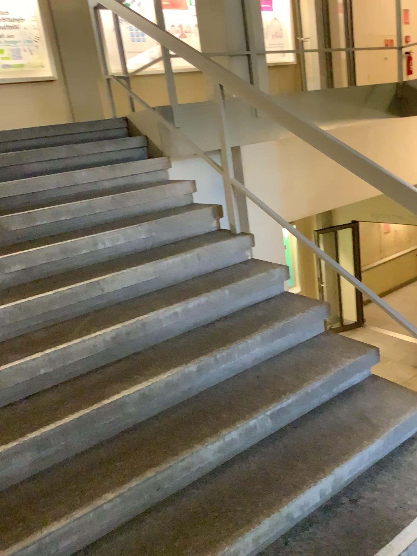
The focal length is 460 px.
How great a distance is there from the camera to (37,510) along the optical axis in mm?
1492

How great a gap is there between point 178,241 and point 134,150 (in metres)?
1.00

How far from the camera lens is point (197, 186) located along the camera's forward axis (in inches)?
157

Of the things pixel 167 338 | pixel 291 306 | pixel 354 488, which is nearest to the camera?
pixel 354 488

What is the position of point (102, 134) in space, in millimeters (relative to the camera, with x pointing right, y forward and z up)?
(-790, 3465, 1028)

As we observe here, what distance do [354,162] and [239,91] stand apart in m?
0.71

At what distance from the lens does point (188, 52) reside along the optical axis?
266 cm

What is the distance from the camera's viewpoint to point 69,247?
97.4 inches

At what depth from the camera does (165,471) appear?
1642 mm

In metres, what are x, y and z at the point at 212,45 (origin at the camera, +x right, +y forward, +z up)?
(0.04, 3.79, 1.85)

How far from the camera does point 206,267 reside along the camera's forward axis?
8.69 ft

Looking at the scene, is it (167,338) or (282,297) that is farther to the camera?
(282,297)

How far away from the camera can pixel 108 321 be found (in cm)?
215

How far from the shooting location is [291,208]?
4.69 meters

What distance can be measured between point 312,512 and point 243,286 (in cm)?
112

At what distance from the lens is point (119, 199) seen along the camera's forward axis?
291cm

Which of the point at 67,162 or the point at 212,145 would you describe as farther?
the point at 212,145

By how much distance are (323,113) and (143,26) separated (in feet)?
6.56

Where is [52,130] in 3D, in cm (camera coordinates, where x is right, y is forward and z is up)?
(-116, 346, 106)

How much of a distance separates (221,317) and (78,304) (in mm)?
730

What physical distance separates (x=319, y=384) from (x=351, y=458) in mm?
349

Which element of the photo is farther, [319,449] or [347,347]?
[347,347]

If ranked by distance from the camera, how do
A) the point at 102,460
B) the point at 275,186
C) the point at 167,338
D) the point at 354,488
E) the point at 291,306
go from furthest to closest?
the point at 275,186 > the point at 291,306 > the point at 167,338 > the point at 354,488 > the point at 102,460
